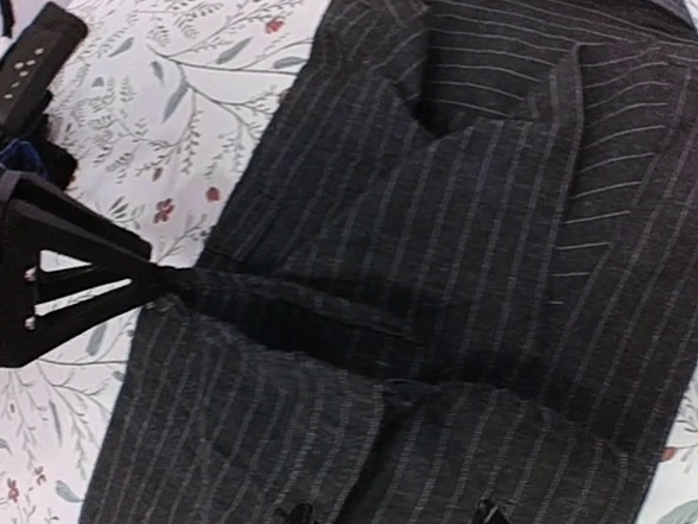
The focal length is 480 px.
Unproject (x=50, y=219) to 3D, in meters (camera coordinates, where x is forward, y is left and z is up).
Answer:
(0.162, 0.117, 0.017)

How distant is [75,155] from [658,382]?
42.2 centimetres

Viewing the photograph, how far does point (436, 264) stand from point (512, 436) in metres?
0.072

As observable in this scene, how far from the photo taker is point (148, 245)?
0.232m

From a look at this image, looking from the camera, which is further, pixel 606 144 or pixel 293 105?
pixel 293 105

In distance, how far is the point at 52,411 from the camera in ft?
0.908

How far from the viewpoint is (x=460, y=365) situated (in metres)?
0.172

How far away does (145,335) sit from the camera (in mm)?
219

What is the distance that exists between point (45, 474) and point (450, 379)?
289 mm

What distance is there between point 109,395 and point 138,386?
0.063 metres

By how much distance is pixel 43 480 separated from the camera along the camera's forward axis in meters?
0.264

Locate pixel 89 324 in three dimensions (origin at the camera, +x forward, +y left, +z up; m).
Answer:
(0.186, 0.113, -0.026)

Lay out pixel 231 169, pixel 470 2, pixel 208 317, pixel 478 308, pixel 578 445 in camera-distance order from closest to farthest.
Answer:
pixel 578 445 → pixel 478 308 → pixel 208 317 → pixel 470 2 → pixel 231 169

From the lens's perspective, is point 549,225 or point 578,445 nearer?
point 578,445

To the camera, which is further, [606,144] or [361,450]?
[606,144]

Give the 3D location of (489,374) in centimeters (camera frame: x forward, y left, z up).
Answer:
(17.0, -5.3, -4.2)

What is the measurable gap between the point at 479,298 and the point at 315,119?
132mm

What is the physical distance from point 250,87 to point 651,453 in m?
0.300

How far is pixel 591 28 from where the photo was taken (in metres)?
0.206

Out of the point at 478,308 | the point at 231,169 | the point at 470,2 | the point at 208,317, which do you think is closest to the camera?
the point at 478,308

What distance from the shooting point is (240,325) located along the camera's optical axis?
20.1cm

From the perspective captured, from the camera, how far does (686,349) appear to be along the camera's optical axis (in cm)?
15.2

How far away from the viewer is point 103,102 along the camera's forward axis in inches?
14.03
